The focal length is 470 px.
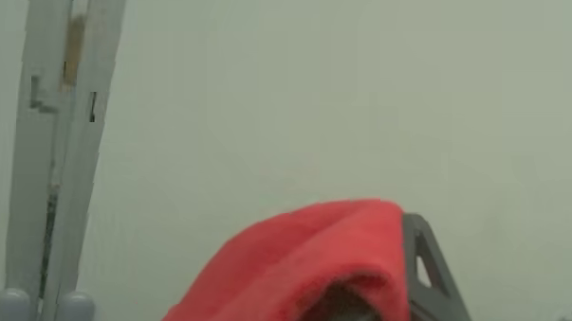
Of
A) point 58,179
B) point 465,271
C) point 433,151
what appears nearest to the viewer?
point 58,179

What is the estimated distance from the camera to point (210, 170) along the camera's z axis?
0.634m

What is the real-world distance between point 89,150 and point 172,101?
11.1 cm

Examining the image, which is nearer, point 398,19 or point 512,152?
point 398,19

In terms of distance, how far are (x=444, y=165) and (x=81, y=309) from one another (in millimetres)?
544

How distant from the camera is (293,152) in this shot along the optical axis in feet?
2.119

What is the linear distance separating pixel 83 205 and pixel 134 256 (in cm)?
9.3

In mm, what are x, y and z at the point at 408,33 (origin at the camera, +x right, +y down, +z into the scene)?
(163, -171, 615)

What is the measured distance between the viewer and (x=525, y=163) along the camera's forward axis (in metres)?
0.725

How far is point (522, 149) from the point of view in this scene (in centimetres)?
71.2

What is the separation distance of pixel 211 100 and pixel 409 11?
27.9cm

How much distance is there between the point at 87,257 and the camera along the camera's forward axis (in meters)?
0.642

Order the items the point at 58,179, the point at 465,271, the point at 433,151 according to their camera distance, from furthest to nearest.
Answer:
the point at 465,271 > the point at 433,151 > the point at 58,179

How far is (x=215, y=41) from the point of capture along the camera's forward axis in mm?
579

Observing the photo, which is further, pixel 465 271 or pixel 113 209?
pixel 465 271

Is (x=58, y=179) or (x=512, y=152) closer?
(x=58, y=179)

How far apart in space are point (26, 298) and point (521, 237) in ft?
2.495

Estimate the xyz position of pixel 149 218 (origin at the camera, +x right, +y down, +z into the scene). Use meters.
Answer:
(-0.173, 0.076, 0.642)

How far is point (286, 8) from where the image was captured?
57.9cm

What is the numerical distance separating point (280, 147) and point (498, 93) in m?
0.339

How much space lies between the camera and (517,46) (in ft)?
2.116

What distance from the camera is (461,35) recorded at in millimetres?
627

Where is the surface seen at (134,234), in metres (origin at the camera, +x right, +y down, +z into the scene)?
(-0.192, 0.097, 0.645)
